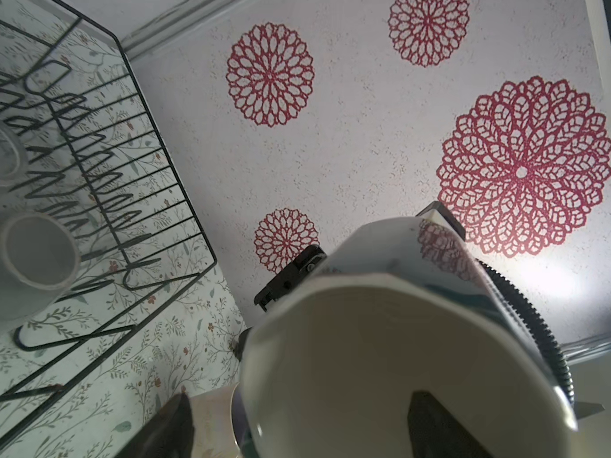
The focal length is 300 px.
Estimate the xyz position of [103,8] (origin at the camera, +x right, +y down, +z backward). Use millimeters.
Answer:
(-367, -378, -559)

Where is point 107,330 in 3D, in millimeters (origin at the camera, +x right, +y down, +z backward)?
(-222, 107, -333)

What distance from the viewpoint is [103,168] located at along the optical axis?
44.9 cm

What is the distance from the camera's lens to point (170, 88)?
2.352ft

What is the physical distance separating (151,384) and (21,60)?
1.389ft

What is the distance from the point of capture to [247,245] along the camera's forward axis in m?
0.78

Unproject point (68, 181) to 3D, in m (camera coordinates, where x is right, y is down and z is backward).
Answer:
(-0.300, -0.056, -0.384)

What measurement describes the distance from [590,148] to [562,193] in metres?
0.10

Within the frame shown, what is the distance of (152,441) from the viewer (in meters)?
0.08

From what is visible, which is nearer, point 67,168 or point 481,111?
point 67,168

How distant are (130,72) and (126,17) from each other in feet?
0.31

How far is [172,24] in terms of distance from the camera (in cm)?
65.5

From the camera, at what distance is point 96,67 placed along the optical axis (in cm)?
52.4

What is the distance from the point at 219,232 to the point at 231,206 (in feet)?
0.24

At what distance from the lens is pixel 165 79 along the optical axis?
713 mm

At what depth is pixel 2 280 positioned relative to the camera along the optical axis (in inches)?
6.90

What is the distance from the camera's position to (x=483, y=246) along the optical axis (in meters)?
0.72

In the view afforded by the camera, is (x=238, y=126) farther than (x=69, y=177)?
Yes

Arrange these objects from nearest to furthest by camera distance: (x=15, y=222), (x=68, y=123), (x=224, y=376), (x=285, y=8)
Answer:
(x=15, y=222)
(x=68, y=123)
(x=224, y=376)
(x=285, y=8)

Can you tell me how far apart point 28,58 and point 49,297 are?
37.4cm

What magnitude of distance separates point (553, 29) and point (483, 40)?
137mm

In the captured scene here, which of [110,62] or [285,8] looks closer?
[110,62]

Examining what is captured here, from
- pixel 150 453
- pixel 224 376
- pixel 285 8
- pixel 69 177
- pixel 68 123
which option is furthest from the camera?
pixel 285 8
